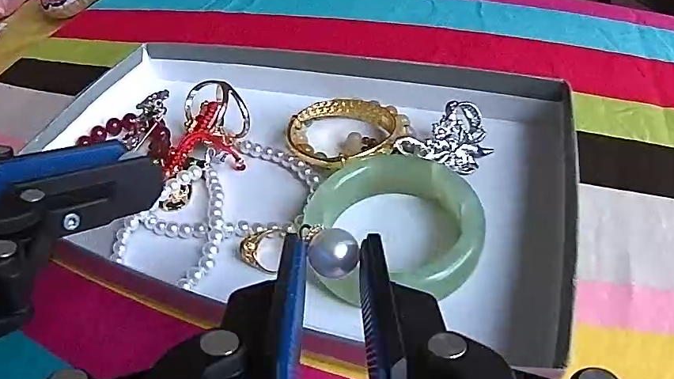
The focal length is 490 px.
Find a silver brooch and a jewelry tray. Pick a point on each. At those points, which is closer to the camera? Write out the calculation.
Silver brooch: pixel (456, 135), depth ≈ 24.7 cm
Jewelry tray: pixel (513, 303), depth ≈ 18.0 cm
Depths: 18.0 < 24.7
Closer to the camera: jewelry tray
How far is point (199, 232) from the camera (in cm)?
22.5
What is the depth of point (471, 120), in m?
0.252
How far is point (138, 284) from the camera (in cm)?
18.9
